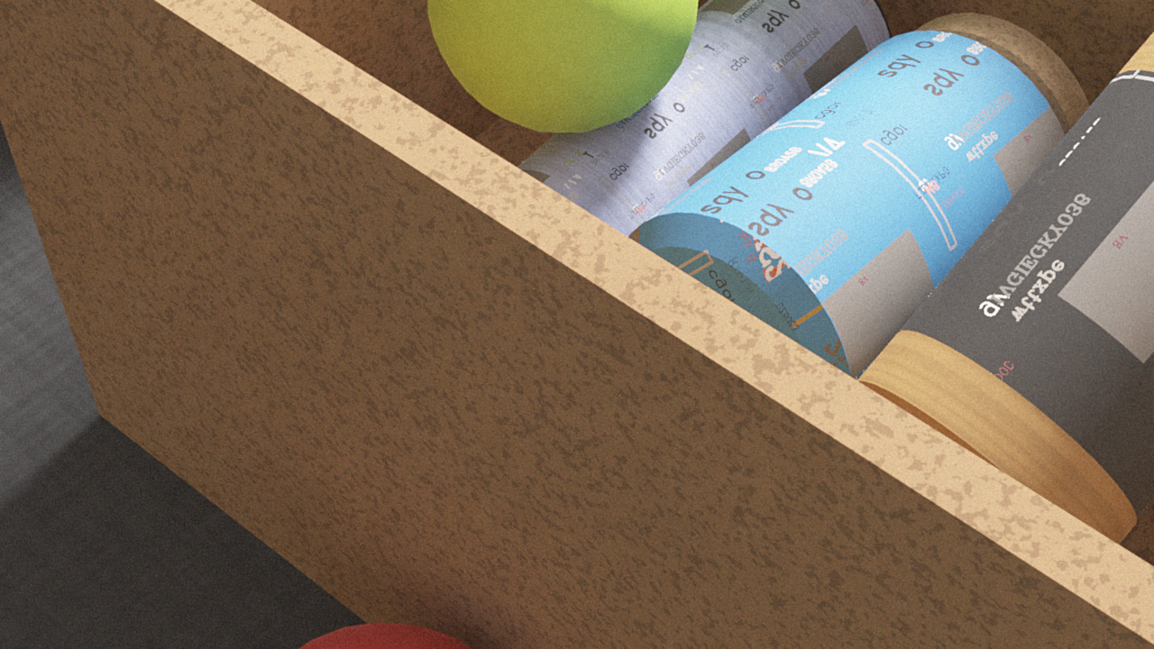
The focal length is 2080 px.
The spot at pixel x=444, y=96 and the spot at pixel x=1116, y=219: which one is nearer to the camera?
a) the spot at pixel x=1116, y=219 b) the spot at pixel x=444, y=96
a

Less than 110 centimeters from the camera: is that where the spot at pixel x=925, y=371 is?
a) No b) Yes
b

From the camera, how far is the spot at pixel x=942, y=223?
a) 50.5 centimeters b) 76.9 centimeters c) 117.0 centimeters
a

